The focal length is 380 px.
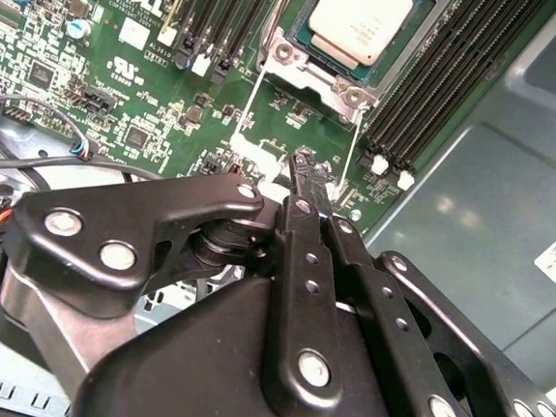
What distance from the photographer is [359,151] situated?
23.6cm

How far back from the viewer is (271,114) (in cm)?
22.2

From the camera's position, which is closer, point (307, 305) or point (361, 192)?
point (307, 305)

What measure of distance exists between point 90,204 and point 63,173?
0.656 ft

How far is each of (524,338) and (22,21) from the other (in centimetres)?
27.0

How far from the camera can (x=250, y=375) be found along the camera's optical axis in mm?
65

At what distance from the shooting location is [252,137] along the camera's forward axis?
22.9cm

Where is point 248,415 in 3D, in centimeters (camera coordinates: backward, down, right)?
(-5.9, 3.1, -0.4)

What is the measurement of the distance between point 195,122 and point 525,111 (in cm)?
17.5

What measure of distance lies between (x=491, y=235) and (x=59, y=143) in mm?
250

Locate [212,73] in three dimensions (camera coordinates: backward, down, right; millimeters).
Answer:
(-195, -70, -34)

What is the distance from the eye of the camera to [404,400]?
69mm

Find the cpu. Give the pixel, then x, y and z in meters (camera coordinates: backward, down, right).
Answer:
[365,14], at (-0.190, -0.097, 0.044)

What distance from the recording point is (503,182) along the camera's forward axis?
0.19m

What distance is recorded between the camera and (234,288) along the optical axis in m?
0.08

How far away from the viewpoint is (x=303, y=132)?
22.9 centimetres

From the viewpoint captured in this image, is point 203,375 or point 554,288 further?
point 554,288

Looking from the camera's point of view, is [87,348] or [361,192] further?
[361,192]

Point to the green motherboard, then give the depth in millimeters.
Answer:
[130,87], 210 millimeters
